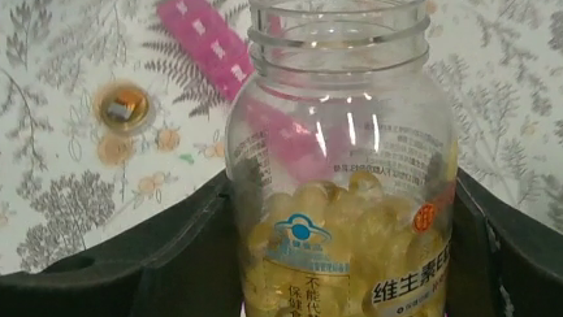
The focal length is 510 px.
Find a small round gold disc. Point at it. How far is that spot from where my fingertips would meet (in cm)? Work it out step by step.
Where the fingertips would meet: pixel (345, 171), depth ≈ 14.9 cm
Small round gold disc: pixel (125, 103), depth ≈ 40.2 cm
Ahead = object depth − fingertip depth = 40.2 − 14.9 = 25.3 cm
Right of the fingertips ≈ -17.6 cm
Down from the fingertips ≈ -2.1 cm
Straight-line distance = √(ahead² + right² + down²) = √(25.3² + (-17.6)² + (-2.1)²) = 30.9 cm
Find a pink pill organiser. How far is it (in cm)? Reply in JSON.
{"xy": [217, 51], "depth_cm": 41.0}
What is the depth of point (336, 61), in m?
0.091
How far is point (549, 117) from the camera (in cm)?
41.9
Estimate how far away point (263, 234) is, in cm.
10.2
